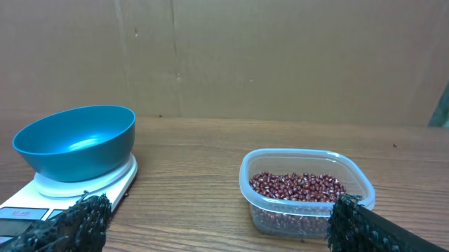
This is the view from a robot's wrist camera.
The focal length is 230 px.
Tell me the end-effector-frame translation to the bowl at (284,218). Give it in centimeters.

It needs 7.0 centimetres right, 13.4 centimetres down and 12.1 centimetres forward.

Distance of the scale at (47,196) from the gripper fingertips (centimeters)?

I estimate 34.1 centimetres.

